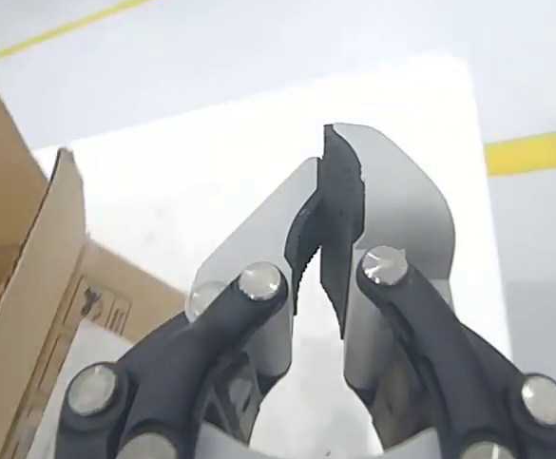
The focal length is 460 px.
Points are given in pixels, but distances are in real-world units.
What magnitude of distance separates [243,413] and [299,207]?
44mm

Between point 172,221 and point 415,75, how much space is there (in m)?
0.312

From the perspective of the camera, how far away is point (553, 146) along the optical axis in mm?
991

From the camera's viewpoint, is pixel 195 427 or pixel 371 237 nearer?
pixel 195 427

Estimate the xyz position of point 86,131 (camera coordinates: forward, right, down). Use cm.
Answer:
(195.2, -80.9, -40.6)

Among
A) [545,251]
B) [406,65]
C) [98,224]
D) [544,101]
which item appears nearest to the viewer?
[406,65]

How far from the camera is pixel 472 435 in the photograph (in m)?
0.063

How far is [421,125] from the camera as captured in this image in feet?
1.409

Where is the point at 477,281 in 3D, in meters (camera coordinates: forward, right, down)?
(0.340, 0.147, 0.041)

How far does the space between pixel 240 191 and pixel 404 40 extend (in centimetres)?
113.0

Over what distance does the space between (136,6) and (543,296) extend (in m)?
2.425

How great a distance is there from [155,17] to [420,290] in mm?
2497

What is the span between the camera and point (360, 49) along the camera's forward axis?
1.454 meters

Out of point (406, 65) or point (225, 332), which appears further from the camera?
point (406, 65)

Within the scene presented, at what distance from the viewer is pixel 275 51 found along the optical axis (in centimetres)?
165.6

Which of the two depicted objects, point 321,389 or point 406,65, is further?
point 406,65

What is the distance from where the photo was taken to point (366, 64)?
141.0cm

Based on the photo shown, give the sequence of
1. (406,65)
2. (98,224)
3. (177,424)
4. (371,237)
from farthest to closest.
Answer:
(98,224)
(406,65)
(371,237)
(177,424)

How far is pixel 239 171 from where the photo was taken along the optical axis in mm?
518

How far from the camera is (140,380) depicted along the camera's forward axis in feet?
0.258

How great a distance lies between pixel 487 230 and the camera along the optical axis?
352 millimetres

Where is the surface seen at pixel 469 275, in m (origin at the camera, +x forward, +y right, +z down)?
(0.345, 0.143, 0.037)

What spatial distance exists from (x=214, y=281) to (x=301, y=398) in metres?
0.303
